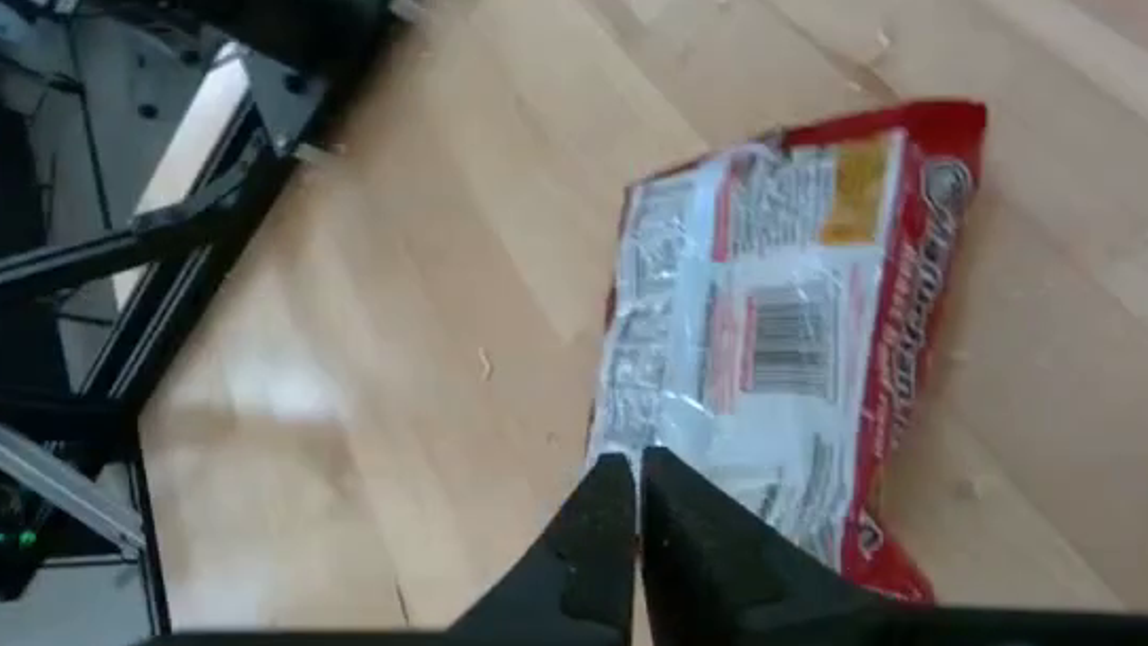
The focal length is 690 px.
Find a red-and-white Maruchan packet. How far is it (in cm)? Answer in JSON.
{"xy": [788, 248], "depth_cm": 19.6}
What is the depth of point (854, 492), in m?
0.171
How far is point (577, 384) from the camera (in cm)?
27.4
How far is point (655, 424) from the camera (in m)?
0.219
